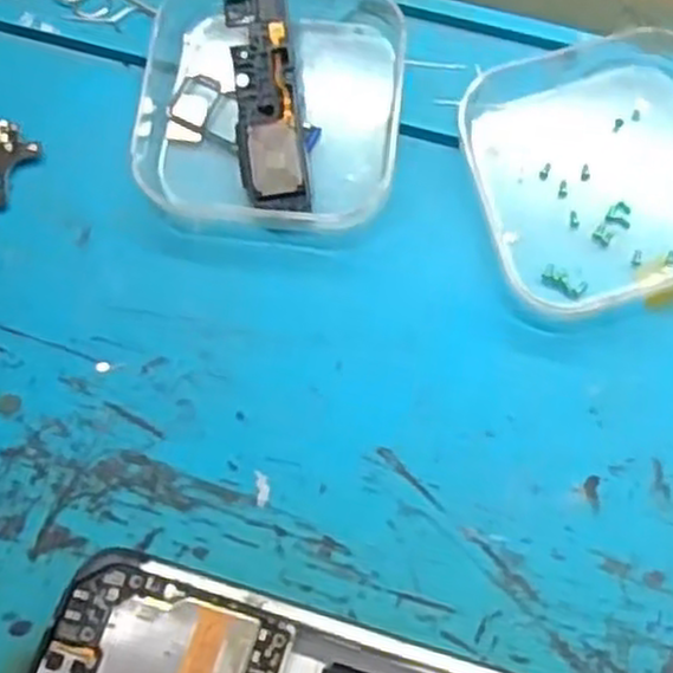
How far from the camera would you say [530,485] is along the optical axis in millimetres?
199

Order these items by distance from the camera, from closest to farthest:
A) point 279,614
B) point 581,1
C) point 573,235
point 279,614
point 573,235
point 581,1

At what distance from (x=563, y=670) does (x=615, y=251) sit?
0.305 ft

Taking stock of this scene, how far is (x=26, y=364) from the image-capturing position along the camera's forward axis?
0.214 meters

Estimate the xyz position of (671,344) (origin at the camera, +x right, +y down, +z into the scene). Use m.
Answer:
(0.079, 0.002, 0.206)

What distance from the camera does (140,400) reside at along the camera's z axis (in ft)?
0.689

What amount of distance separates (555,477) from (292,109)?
106mm

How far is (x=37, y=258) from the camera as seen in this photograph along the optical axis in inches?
8.68

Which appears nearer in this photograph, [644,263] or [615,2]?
[644,263]

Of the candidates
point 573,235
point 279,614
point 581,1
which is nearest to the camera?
point 279,614

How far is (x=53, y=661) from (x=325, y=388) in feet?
0.250

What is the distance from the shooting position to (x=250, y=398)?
210 millimetres

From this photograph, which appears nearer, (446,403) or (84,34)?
(446,403)

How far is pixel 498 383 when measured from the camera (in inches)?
8.08

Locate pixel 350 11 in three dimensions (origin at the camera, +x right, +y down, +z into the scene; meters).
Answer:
(0.004, -0.085, 0.227)

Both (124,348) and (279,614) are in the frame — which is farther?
(124,348)

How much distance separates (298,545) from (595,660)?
0.066 meters

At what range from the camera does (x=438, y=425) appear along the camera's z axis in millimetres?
204

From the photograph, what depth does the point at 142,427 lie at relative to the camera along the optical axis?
20.9cm

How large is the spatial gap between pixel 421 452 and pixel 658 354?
0.197 feet

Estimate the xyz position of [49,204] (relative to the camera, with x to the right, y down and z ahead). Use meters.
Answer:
(-0.070, -0.033, 0.223)

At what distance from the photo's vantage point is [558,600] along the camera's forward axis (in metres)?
0.193

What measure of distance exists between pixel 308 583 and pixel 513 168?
10.7cm
